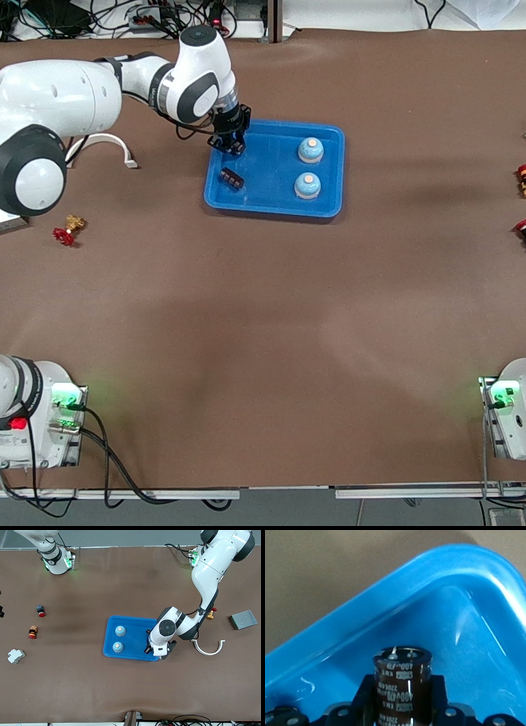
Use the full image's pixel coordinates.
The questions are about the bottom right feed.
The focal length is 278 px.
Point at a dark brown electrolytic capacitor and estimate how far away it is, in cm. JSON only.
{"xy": [403, 696], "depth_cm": 12.7}
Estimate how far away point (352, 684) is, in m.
0.168
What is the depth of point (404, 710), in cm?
12.8
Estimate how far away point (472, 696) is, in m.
0.176
